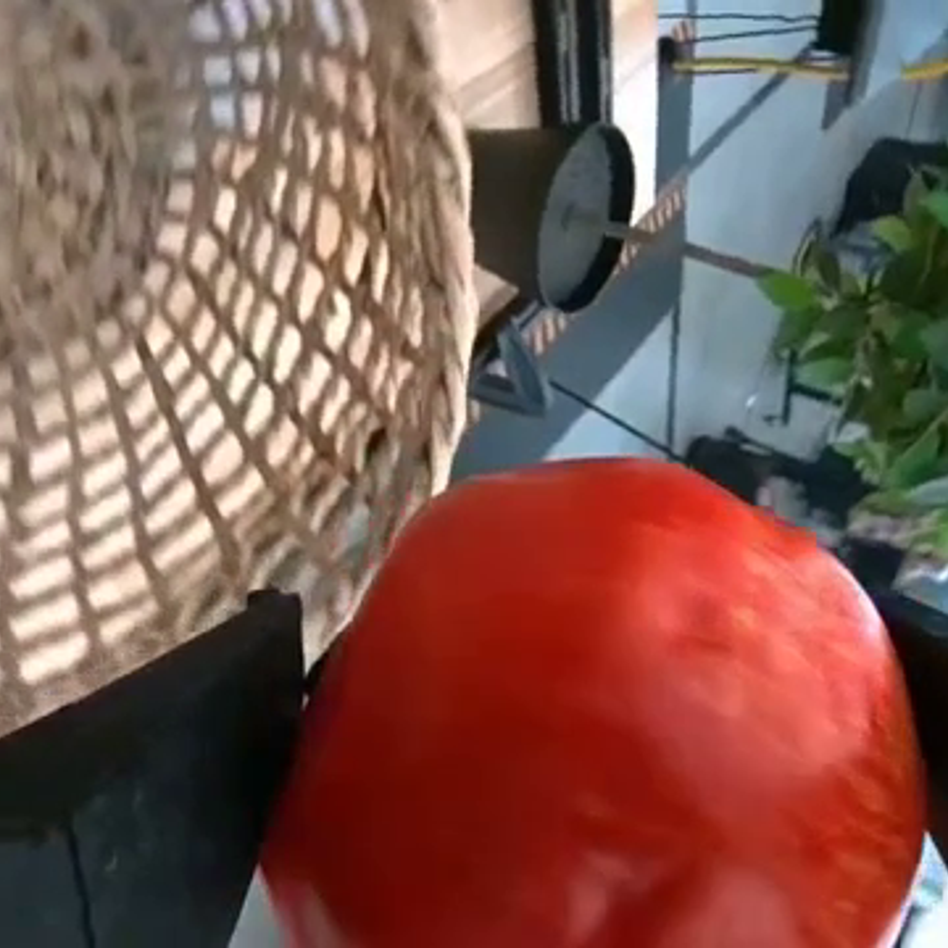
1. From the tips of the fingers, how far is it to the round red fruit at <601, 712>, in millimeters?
roughly 35 millimeters
